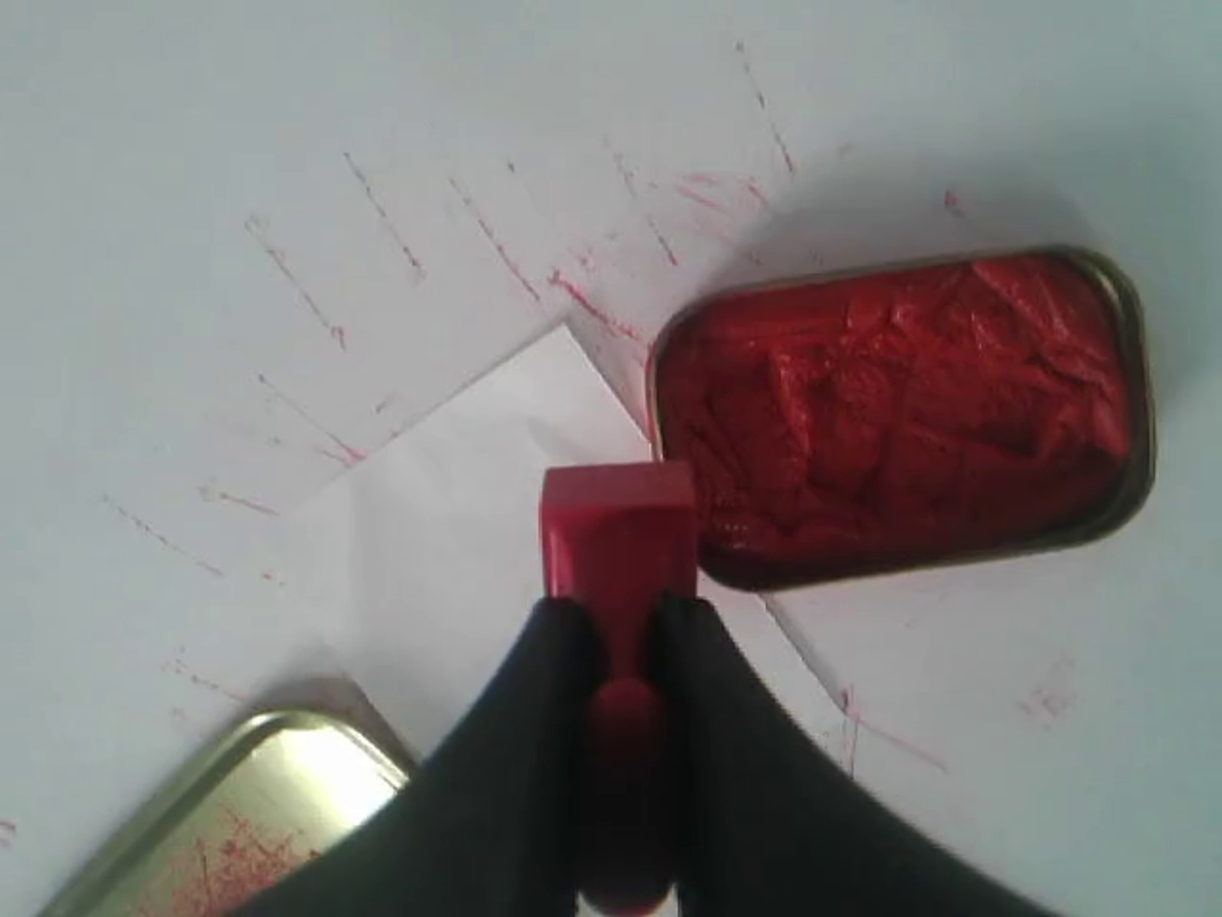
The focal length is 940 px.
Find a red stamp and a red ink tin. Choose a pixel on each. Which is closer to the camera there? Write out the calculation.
Red stamp: pixel (615, 554), depth ≈ 11.1 cm
Red ink tin: pixel (907, 409), depth ≈ 26.3 cm
Compare the depths: 11.1 < 26.3
Closer to the camera: red stamp
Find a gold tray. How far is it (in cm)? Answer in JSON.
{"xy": [231, 831], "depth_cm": 26.7}
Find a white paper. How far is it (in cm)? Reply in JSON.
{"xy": [461, 554], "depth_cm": 26.6}
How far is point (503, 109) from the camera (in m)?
0.258
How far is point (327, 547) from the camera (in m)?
0.264
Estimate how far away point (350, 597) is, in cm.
26.5
